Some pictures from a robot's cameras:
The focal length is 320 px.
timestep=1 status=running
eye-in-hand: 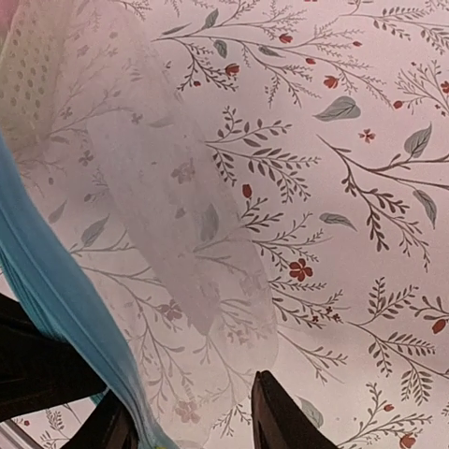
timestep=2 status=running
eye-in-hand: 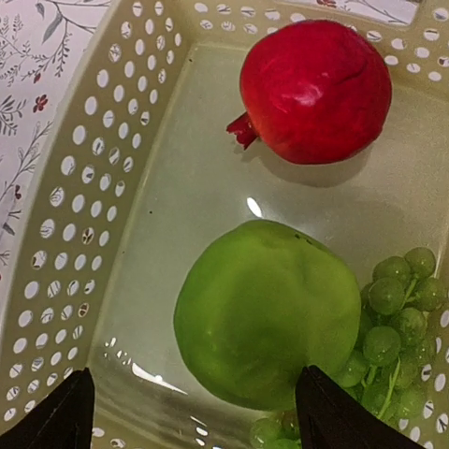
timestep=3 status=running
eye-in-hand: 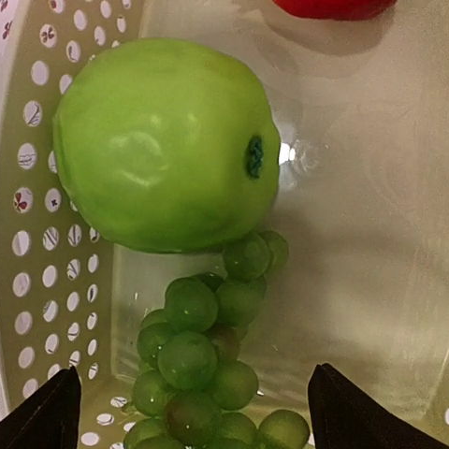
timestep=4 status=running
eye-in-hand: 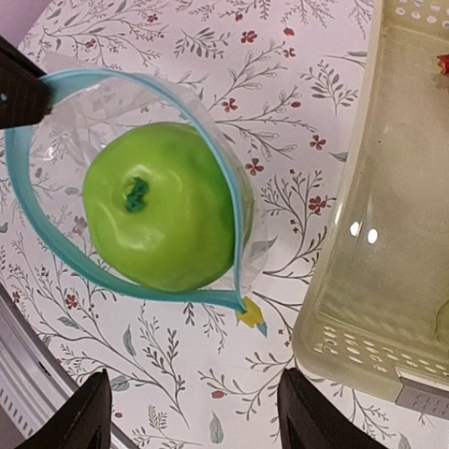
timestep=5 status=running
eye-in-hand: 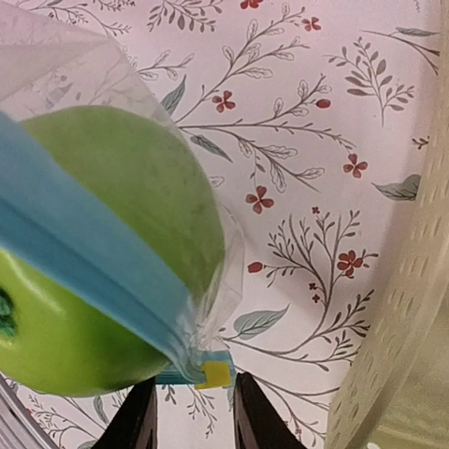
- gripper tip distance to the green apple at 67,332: 5 cm.
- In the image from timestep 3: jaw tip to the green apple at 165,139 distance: 8 cm.
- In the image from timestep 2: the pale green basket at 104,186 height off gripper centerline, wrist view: Up: 3 cm.
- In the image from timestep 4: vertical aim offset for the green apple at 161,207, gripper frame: Up: 4 cm.
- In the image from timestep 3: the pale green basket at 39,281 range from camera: 11 cm.
